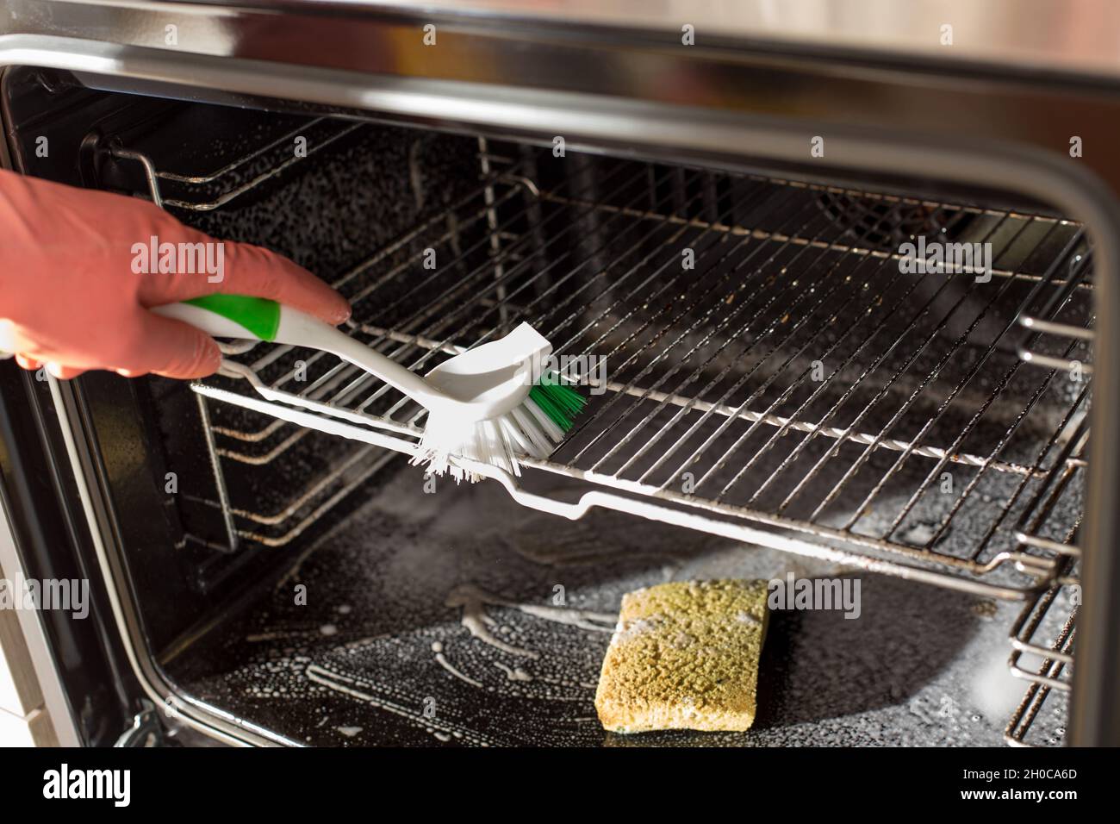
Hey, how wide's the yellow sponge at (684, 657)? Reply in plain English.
It measures about 8.7 cm.

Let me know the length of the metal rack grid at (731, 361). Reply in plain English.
Approximately 53.7 cm.

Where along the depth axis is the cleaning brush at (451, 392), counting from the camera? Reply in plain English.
85.7 cm or so.

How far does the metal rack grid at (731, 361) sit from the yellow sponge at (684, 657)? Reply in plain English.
I'd say 19.2 cm.

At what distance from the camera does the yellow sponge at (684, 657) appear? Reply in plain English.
The camera is 90.6 cm from the yellow sponge at (684, 657).

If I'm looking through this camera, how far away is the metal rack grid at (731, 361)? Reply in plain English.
About 101.7 cm.

